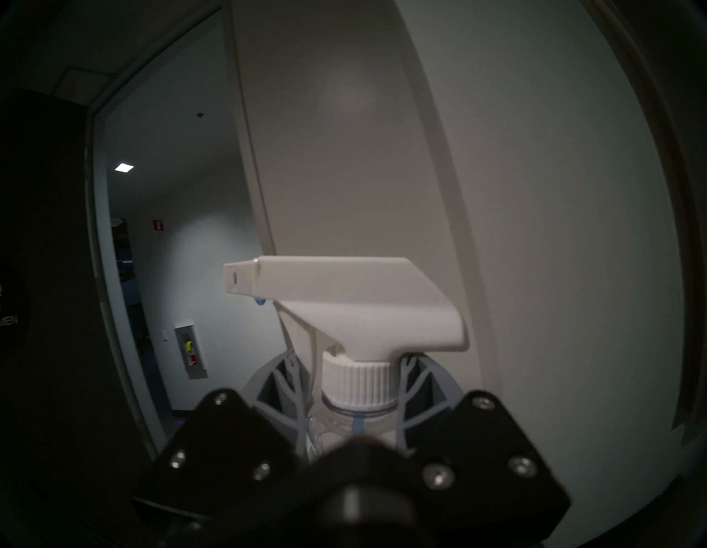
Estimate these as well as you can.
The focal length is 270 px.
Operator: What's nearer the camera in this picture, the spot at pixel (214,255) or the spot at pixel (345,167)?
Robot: The spot at pixel (345,167), I think.
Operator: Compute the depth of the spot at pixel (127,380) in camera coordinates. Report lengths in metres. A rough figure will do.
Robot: It's roughly 1.00 m from the lens.
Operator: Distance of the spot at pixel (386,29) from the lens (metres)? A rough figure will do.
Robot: The spot at pixel (386,29) sits about 0.57 m away.
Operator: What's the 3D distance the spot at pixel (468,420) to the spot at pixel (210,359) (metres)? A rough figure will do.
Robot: Close to 3.33 m.
